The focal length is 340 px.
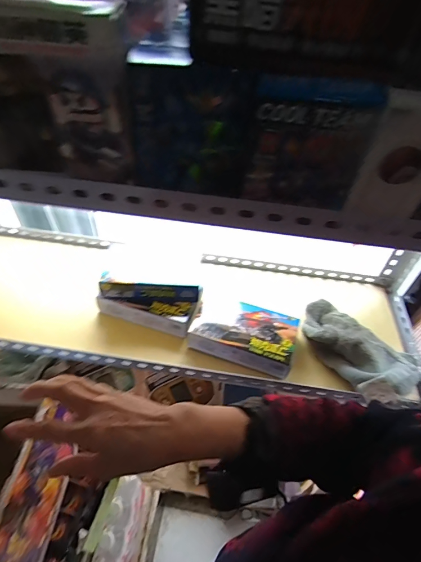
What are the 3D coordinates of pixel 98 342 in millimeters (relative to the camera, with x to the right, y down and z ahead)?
(-184, 100, 552)

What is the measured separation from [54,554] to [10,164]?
0.629m

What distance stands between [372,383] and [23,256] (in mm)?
673

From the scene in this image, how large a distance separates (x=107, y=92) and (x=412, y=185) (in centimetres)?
23.6

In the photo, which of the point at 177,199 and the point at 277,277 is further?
the point at 277,277

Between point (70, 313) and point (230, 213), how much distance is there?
1.678ft

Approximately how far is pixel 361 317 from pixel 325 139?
536 mm

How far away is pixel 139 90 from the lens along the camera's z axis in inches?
9.73

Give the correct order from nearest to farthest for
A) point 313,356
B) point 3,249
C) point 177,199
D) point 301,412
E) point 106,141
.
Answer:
point 106,141, point 177,199, point 301,412, point 313,356, point 3,249

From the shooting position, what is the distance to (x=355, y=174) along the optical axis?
254 millimetres

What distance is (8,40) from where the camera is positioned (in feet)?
0.710

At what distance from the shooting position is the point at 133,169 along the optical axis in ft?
0.942

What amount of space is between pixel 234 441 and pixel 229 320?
462 mm

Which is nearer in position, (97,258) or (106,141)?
(106,141)

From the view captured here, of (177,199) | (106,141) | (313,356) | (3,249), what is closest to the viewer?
(106,141)

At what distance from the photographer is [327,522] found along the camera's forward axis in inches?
8.56

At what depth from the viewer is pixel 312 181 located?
0.858ft

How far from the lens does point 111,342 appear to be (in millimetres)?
556

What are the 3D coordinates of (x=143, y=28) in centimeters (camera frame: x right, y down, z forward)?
(-6.5, -24.4, 32.4)

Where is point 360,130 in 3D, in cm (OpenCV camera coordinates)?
(10.2, -10.2, 22.7)

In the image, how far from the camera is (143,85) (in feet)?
0.803

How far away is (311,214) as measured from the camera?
0.932ft

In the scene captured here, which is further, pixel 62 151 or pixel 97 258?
pixel 97 258
